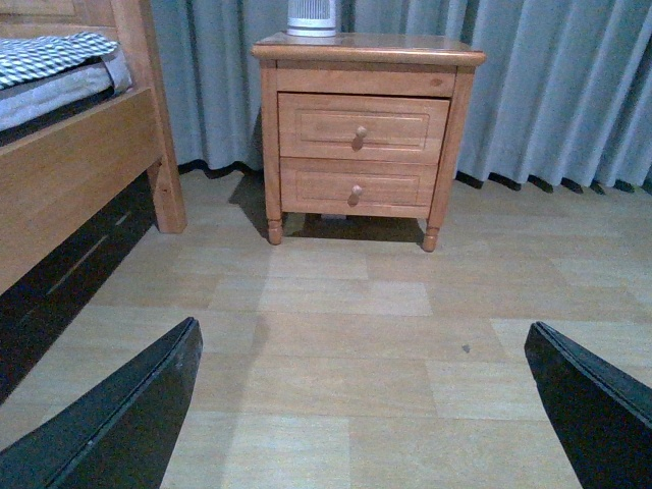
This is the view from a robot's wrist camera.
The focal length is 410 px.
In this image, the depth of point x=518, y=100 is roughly 1236 millimeters.
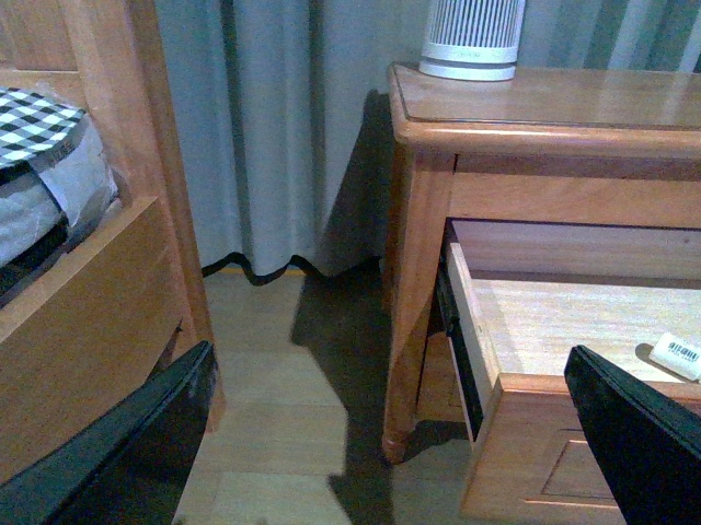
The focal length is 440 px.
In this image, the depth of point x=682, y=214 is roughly 419 millimeters.
